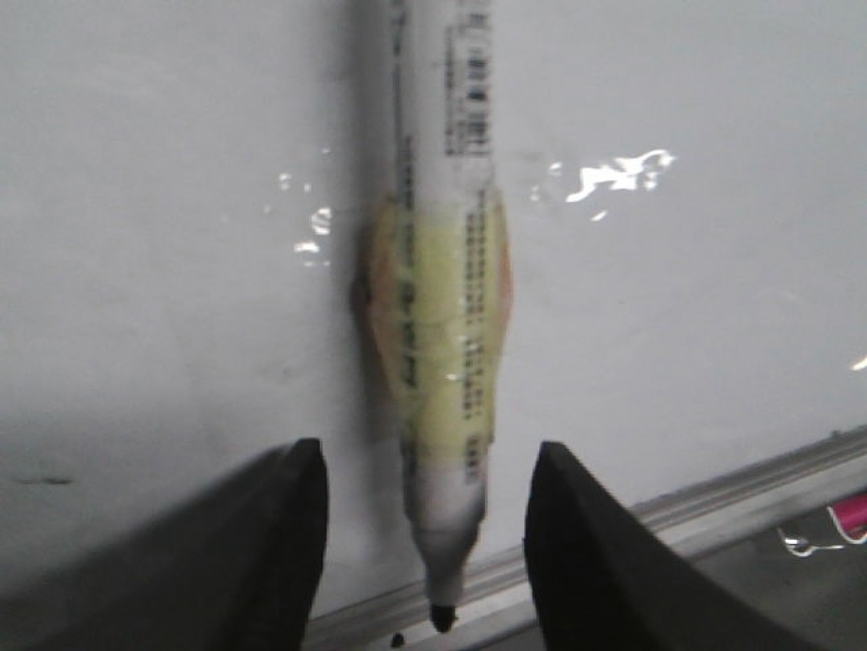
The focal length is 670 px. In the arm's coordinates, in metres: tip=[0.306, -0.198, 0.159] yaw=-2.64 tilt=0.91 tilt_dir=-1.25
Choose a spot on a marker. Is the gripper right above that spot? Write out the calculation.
Marker: pixel (440, 353)
Spot straight below the gripper: (409, 510)
Error right in the picture ≈ 0.000 m
Error up in the picture ≈ 0.024 m
Picture right, in the arm's axes = (cos(yaw), sin(yaw)) = (cos(-2.64), sin(-2.64)) = (-0.877, -0.481)
Picture up, in the arm's axes = (-sin(yaw), cos(yaw)) = (0.481, -0.877)
Move = error right · picture right + error up · picture up = 0.000 · (-0.877, -0.481) + 0.024 · (0.481, -0.877) = (0.012, -0.021) m
New position = tip + move = (0.306, -0.198) + (0.012, -0.021) = (0.318, -0.219) m
Length of the move = √(0.012² + (-0.021)²) = 0.024 m
Lined up (within 0.02 m)? 0.024 ≥ 0.02, so no
